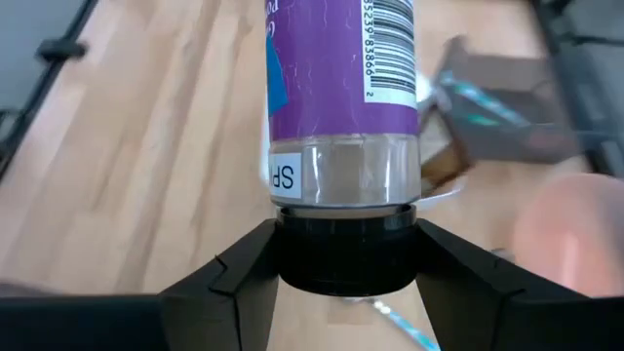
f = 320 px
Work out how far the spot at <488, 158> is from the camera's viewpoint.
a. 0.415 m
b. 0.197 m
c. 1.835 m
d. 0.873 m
a

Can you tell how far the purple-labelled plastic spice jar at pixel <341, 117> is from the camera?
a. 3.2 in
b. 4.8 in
a

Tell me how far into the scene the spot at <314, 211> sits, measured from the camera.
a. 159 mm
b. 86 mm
b

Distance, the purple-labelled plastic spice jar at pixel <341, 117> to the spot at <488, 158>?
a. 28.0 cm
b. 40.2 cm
b

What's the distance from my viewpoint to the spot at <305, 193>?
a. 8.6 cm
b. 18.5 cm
a

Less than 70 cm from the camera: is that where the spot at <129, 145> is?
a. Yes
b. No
a

